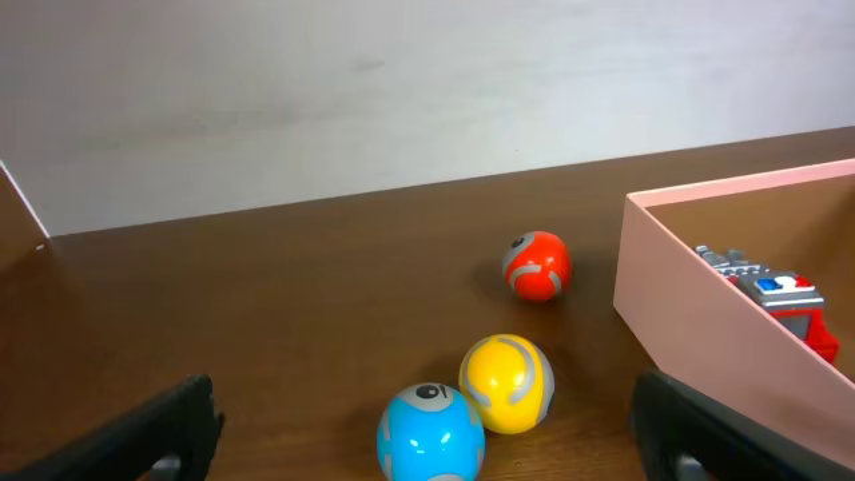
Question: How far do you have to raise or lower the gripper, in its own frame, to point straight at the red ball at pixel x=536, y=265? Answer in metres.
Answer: 0.099 metres down

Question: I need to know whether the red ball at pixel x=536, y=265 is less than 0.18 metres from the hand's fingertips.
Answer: no

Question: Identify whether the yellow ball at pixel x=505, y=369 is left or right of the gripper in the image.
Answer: right

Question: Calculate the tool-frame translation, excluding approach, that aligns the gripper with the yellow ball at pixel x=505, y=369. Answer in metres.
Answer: 0.044 metres right, 0.104 metres down

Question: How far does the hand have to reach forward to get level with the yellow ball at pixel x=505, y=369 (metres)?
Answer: 0.121 metres

